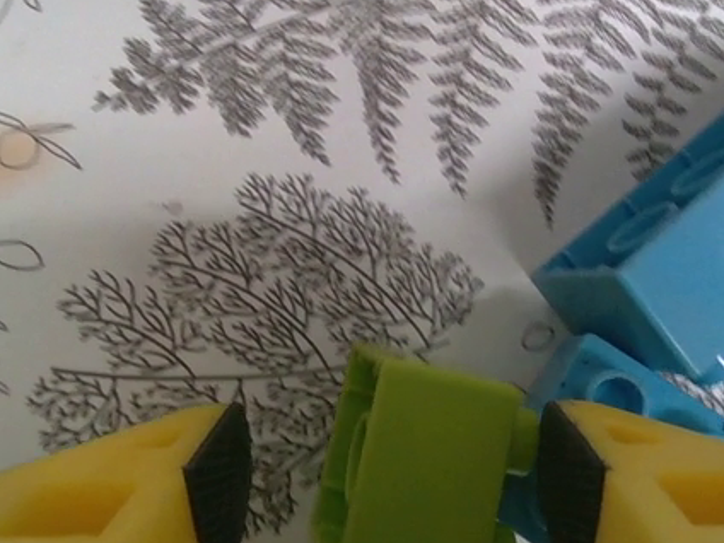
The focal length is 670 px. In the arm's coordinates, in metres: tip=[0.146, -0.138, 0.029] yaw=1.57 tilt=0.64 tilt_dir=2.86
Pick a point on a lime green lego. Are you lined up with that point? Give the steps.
Lime green lego: at (419, 480)
Going straight down, the gripper lands at: (394, 433)
Gap right in the image ≈ 0.002 m
Gap up in the image ≈ -0.004 m
Image right, in the arm's axes = (cos(yaw), sin(yaw)) = (cos(1.57), sin(1.57)) = (0.001, 1.000)
Image up, in the arm's axes = (-sin(yaw), cos(yaw)) = (-1.000, 0.001)
Move = gap right · image right + gap up · image up = 0.002 · (0.001, 1.000) + (-0.004) · (-1.000, 0.001) = (0.004, 0.002) m
Goal = tip + move = (0.146, -0.138) + (0.004, 0.002) = (0.150, -0.136) m
Distance to move = √(0.004² + 0.002²) = 0.004 m
Lined up (within 0.02 m)? 0.004 < 0.02, so yes
